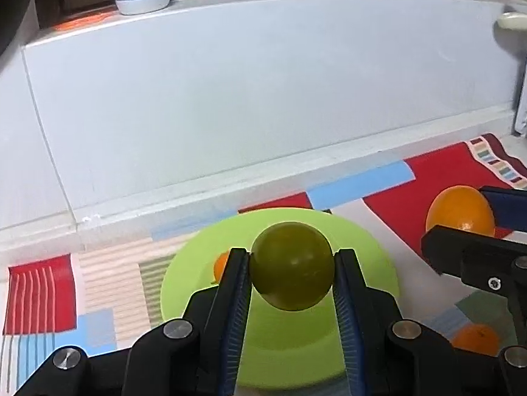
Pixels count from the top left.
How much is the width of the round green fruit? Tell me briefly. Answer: 3 cm, roughly.
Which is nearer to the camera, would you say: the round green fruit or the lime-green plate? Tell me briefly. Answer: the round green fruit
